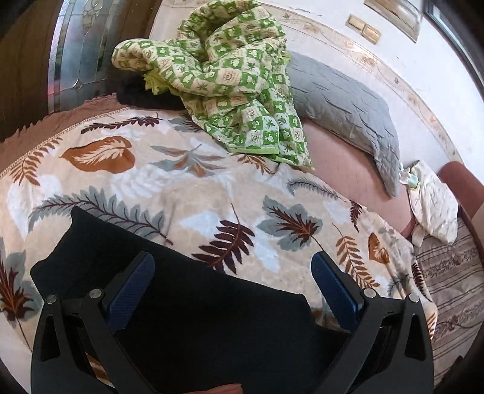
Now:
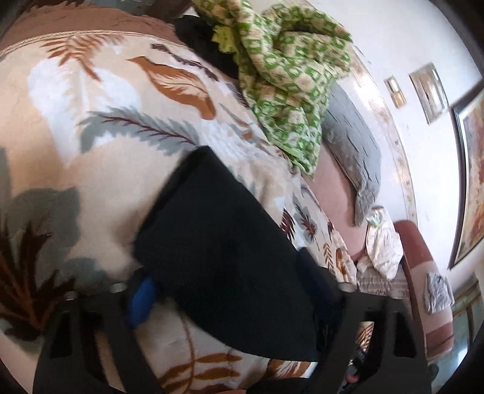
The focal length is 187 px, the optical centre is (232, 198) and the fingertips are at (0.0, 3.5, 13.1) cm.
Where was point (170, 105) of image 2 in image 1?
[86, 177]
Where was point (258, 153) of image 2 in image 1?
[176, 178]
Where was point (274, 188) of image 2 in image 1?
[180, 210]
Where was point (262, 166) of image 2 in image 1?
[170, 192]
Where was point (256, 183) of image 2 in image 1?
[165, 211]
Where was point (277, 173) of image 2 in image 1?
[188, 192]
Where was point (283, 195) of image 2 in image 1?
[197, 212]
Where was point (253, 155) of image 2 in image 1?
[169, 182]
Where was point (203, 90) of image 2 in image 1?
[122, 146]
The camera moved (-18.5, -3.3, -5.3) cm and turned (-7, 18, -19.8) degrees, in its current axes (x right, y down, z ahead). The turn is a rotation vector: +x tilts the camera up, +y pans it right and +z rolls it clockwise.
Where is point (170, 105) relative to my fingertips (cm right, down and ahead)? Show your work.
Same point in image 1: (86, 177)
Lens distortion: too large to triangulate
Depth ≈ 18.4 cm
Right of the camera ≈ -7.0 cm
Down from the camera ≈ -10.4 cm
From the fingertips = (right, down, depth) − fingertips = (-7.0, -10.4, 18.4) − (0.0, 3.5, 13.1) = (-7.0, -13.9, 5.3) cm
Between the fingers? no
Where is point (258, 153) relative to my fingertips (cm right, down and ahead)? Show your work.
Same point in image 1: (176, 178)
Lens distortion: small
Corrected for the turn = (176, 178) rotated by (7, -18, 19.8) degrees = (118, 117)
Shift in x = 118 − 258 = -140 px
Pixels from centre = 118 − 232 = -114 px
Depth = (focal length × move right − pixels from centre × move ahead) ÷ shift = (187 × (-18.5) − (-114) × (-5.3)) ÷ (-140) = (-3459.5 − 604.2) ÷ (-140) = -4063.7 ÷ (-140) = 29.0 cm
Right of the camera ≈ 4.2 cm
Down from the camera ≈ -7.1 cm
From the fingertips = (right, down, depth) − fingertips = (4.2, -7.1, 29.0) − (0.0, 3.5, 13.1) = (4.2, -10.6, 15.9) cm
Between the fingers? no
